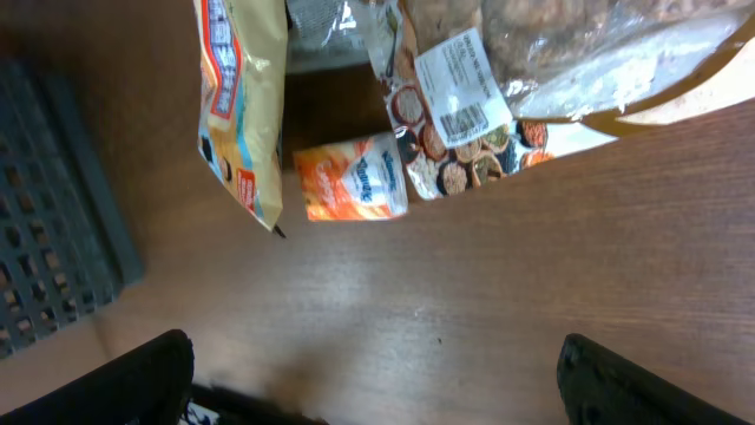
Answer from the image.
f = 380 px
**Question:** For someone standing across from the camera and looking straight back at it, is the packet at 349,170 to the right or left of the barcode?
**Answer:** right

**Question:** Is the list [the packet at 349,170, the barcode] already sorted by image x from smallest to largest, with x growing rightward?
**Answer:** yes

